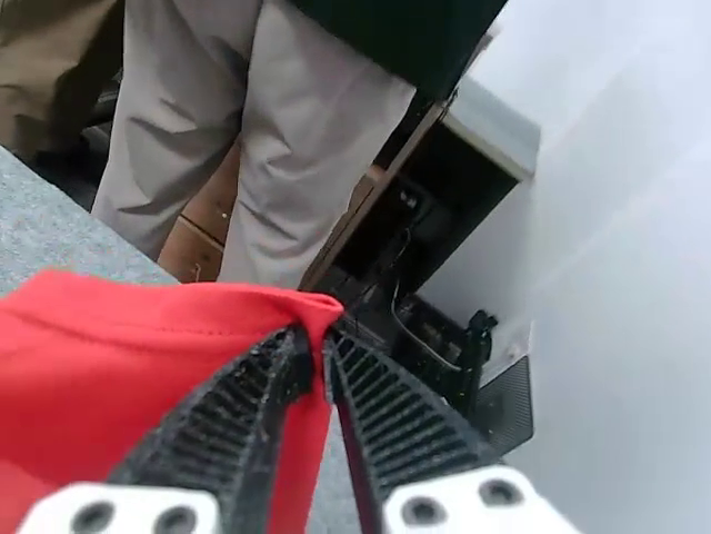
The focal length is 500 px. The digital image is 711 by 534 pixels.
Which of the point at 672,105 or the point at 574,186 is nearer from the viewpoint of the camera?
the point at 672,105

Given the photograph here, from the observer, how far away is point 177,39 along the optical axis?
0.568 meters

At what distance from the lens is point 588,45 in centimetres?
123.8

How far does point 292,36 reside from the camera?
1.681 feet

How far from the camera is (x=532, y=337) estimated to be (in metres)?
1.136

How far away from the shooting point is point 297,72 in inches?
20.96

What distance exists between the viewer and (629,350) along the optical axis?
0.890 m

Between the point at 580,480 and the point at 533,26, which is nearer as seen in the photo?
the point at 580,480

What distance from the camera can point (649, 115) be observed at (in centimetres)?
112.9

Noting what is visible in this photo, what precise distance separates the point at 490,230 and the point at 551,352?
0.392 meters

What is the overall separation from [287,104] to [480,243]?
35.41 inches

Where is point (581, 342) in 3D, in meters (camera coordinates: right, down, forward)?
(0.460, 0.160, 1.003)

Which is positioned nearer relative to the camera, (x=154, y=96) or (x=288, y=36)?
(x=288, y=36)

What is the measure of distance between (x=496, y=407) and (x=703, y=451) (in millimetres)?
470

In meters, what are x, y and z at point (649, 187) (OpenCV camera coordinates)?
(0.625, -0.153, 1.055)

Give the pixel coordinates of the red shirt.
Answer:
[146, 334]

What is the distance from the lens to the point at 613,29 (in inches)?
47.35

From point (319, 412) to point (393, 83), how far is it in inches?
18.34
